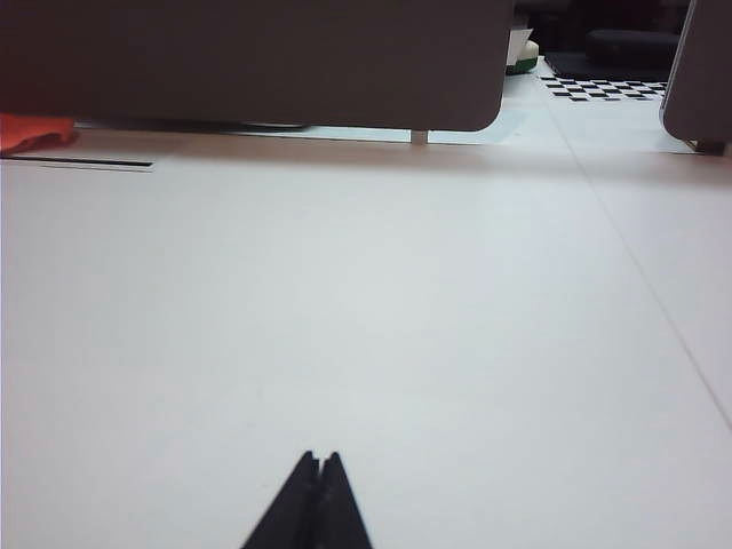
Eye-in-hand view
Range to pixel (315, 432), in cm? 28.2 cm
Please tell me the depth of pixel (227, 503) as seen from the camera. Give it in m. 0.246 m
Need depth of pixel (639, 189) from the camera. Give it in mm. 575 mm
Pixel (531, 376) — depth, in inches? 12.6 in
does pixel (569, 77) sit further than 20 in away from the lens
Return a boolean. True
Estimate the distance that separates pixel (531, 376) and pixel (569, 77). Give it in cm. 92.1 cm
